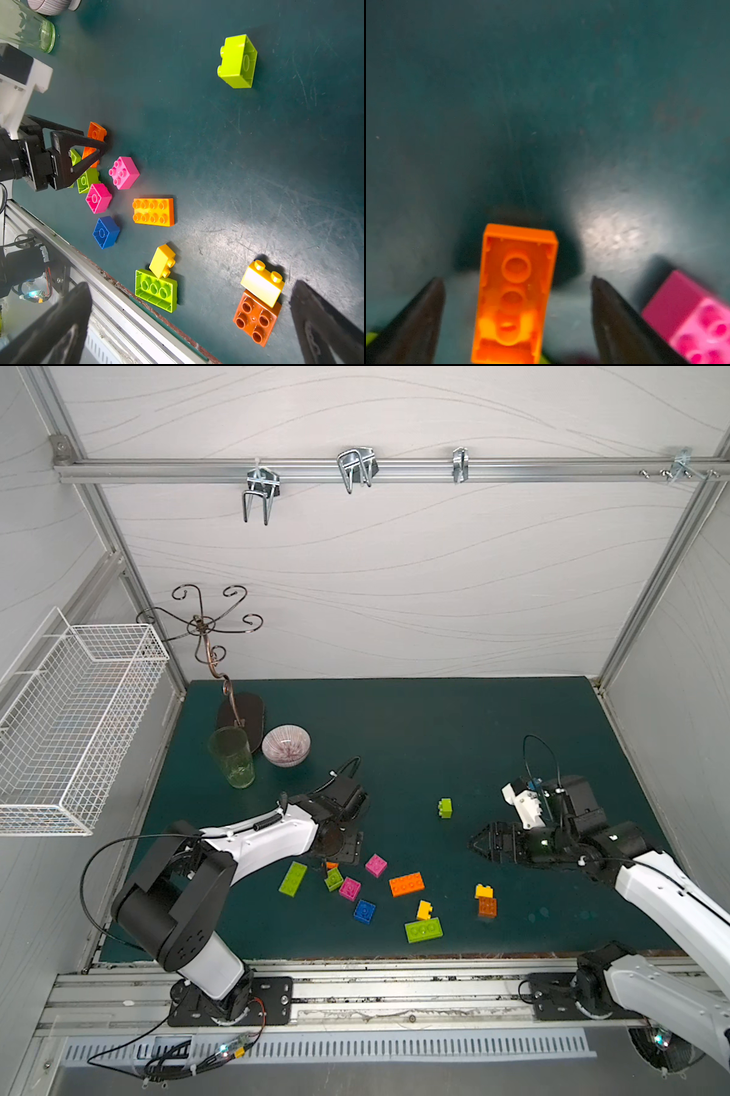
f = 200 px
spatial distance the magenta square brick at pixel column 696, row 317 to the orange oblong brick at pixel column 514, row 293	0.079 m
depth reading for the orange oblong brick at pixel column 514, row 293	0.089 m
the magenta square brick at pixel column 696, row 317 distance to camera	0.099 m
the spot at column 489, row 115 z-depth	0.084 m
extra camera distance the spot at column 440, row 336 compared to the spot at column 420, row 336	0.033 m
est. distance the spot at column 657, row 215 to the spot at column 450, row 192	0.097 m
